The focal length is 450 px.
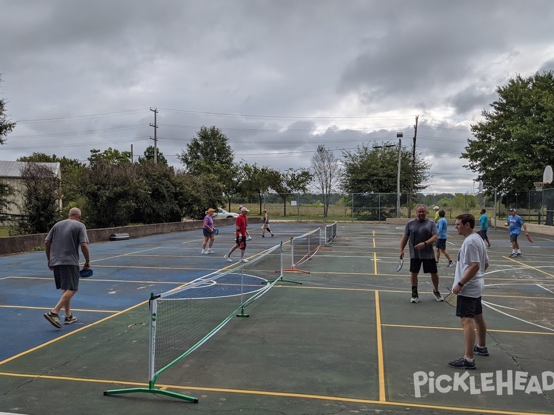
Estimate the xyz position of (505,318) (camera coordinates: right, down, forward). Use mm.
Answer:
(4137, 2003, 8045)

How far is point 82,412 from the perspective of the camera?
433 centimetres

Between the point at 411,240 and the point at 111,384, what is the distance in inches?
247

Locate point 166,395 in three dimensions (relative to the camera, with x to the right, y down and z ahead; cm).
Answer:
(-114, 194, 469)

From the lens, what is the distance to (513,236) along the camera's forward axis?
17256 millimetres

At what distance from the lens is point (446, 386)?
16.2 ft

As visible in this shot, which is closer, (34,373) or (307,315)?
(34,373)

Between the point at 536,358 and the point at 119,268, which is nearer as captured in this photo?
the point at 536,358

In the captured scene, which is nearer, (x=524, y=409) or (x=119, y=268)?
(x=524, y=409)

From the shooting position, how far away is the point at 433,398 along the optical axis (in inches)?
182

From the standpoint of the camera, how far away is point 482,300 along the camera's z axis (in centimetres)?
948

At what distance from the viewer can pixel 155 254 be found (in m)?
18.0

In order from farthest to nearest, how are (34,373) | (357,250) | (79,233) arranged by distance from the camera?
(357,250)
(79,233)
(34,373)

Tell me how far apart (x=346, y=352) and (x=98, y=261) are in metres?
12.0

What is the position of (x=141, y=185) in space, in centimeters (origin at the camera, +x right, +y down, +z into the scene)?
(-855, -136, 2865)

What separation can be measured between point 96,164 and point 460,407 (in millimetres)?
26511

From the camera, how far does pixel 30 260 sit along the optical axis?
1597cm

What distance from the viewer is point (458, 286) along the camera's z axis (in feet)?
17.8

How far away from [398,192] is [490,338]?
1581 inches

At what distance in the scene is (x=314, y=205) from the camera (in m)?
51.4

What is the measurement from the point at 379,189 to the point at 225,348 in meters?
49.2

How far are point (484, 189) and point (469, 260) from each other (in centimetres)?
3763

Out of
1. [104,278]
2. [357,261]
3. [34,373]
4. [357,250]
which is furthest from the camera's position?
[357,250]
